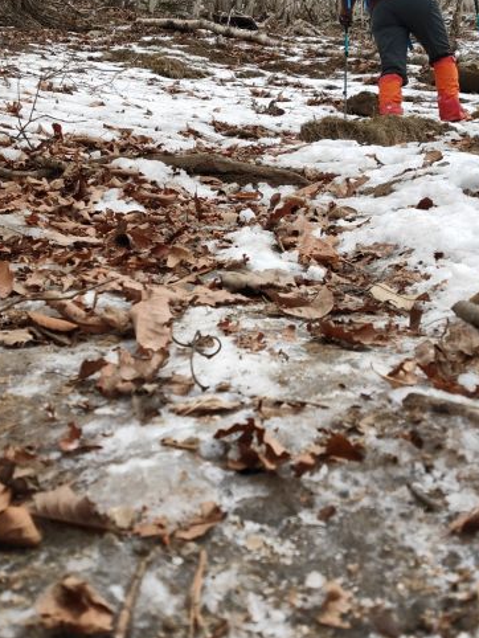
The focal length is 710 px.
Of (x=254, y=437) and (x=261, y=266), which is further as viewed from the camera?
(x=261, y=266)

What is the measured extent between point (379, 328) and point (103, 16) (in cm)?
1263

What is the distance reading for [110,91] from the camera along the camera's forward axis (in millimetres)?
7561

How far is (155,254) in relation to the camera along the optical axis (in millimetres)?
3400

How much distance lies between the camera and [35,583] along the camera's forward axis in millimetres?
1433

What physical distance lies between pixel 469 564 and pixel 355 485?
12.7 inches

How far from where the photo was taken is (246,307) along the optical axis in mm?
2842

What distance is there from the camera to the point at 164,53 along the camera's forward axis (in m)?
10.7

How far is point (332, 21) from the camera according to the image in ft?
55.4

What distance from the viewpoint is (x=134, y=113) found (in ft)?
21.5

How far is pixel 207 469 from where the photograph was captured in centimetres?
175

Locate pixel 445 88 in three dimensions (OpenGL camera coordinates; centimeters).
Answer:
(189, 212, -629)

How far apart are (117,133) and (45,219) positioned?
2.10 meters

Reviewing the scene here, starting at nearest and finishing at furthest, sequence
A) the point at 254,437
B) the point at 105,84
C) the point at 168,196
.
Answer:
the point at 254,437 → the point at 168,196 → the point at 105,84

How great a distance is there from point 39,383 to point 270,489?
88 centimetres

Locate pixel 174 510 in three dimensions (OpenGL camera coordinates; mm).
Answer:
(-145, -420, -1626)

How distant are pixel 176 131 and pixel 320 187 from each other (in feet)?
6.68

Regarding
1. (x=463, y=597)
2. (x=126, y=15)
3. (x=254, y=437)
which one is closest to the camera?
(x=463, y=597)

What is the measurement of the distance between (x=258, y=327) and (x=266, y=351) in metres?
0.24

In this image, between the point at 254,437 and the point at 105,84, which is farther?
the point at 105,84

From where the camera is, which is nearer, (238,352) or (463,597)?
(463,597)

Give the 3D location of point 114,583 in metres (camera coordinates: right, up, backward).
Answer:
(-0.24, -0.51, -1.44)

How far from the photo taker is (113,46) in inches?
426
